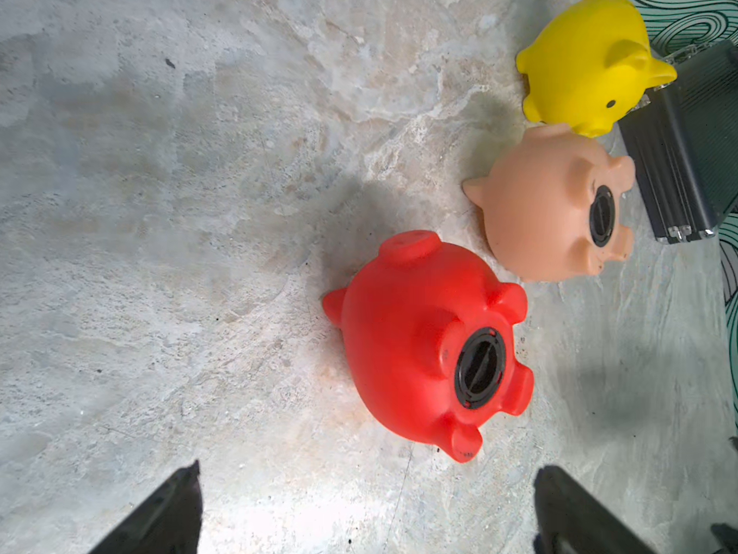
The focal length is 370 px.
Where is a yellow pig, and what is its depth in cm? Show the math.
Location: (589, 66)
Edges: (549, 23), (623, 115)
Size in pixels = √((623 − 549)² + (115 − 23)²) = 118 px
Real size ≈ 10.9 cm
Distance from the camera = focal length × real size ÷ size in pixels = 370 × 10.9 ÷ 118 = 34.2 cm
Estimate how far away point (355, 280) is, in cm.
22.5
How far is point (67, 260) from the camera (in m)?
0.19
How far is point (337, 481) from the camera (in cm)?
25.1
